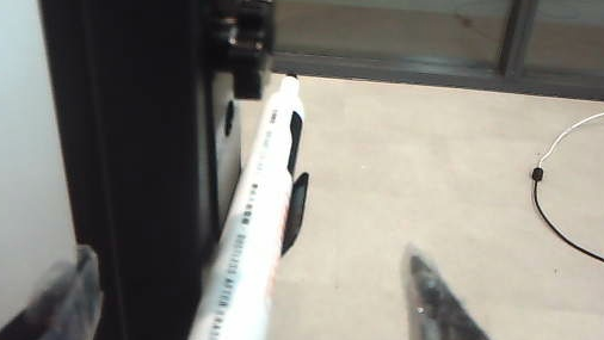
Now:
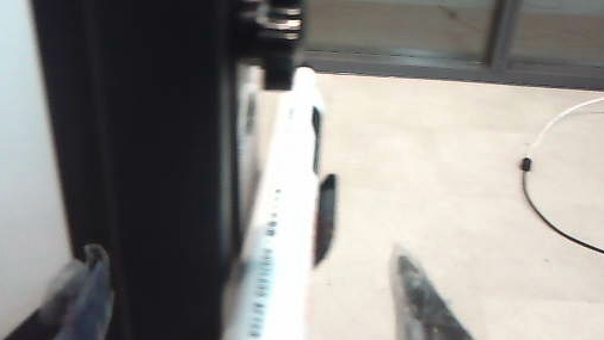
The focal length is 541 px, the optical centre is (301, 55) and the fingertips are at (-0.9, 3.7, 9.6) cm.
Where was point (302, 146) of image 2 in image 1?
[281, 147]
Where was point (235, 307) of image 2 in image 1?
[210, 282]
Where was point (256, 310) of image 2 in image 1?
[226, 285]
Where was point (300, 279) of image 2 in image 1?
[268, 261]
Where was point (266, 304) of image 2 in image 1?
[235, 280]
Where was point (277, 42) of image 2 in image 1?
[246, 59]
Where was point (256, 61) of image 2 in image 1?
[229, 74]
